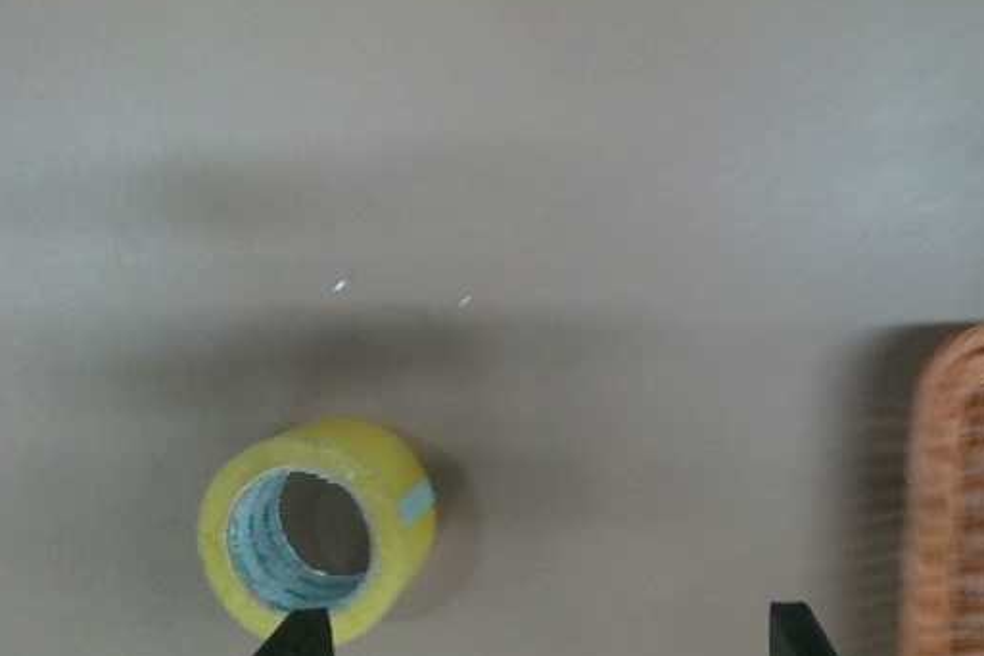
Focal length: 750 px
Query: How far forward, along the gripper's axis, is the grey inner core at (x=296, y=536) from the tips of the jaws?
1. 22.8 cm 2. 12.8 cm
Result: 1.
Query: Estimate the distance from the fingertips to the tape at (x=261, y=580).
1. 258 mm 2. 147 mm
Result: 1.
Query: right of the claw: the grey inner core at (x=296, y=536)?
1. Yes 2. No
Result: 2.
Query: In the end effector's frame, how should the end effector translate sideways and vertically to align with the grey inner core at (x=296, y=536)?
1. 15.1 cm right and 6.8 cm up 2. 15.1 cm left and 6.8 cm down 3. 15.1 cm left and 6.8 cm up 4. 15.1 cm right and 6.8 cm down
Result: 2.
